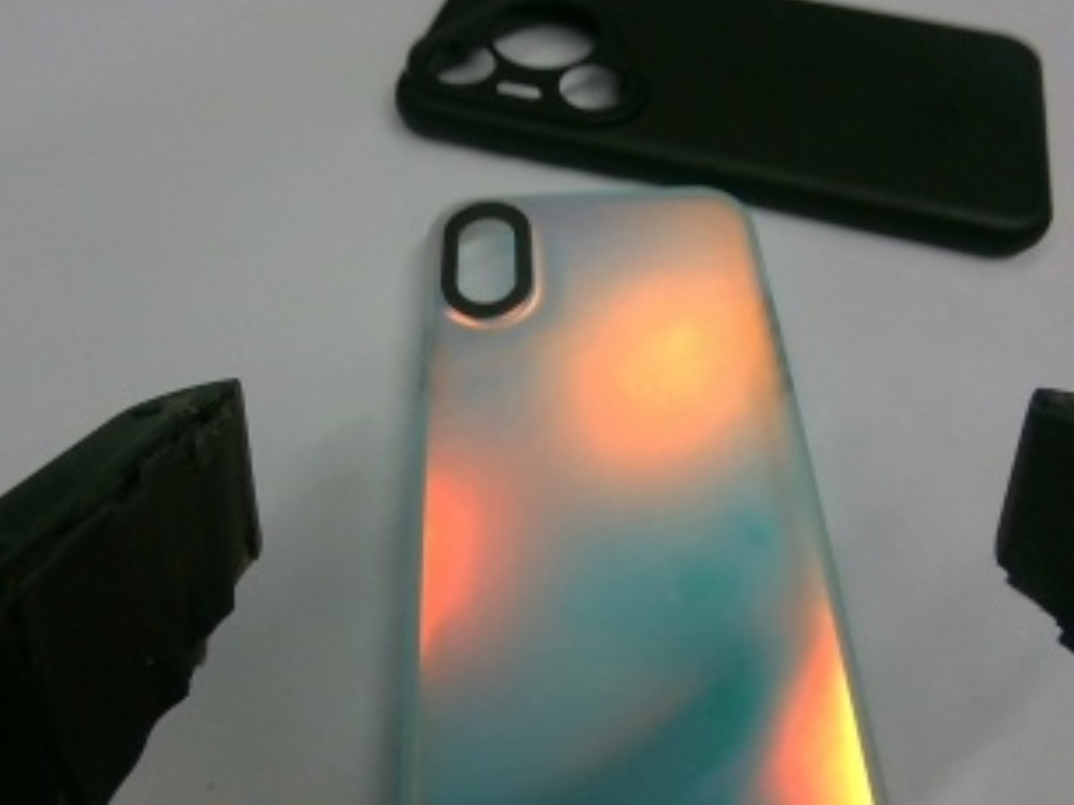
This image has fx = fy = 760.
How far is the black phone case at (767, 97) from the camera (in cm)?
19.4
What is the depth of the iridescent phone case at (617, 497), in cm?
14.4
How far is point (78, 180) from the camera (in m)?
0.190
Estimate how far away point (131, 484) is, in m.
0.068
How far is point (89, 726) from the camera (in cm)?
6.2
